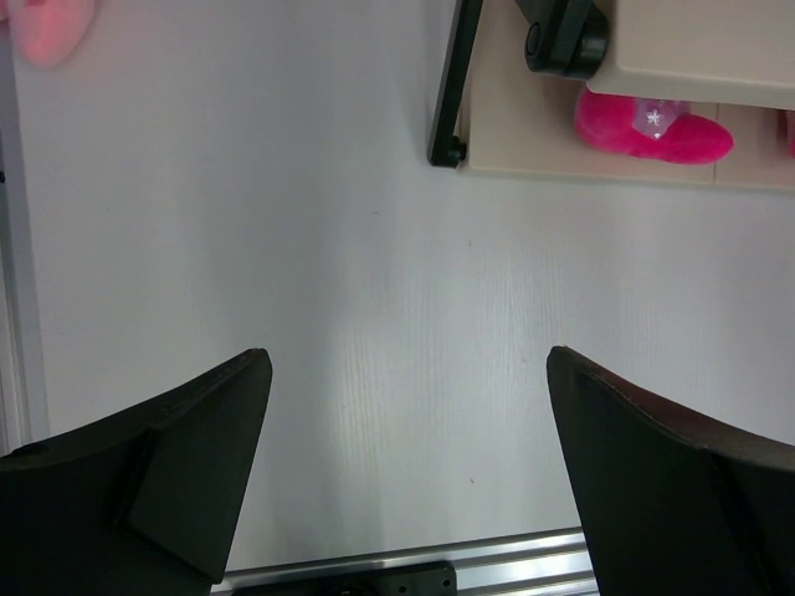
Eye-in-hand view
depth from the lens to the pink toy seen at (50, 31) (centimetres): 33.2
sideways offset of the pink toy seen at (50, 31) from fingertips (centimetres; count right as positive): -24.8
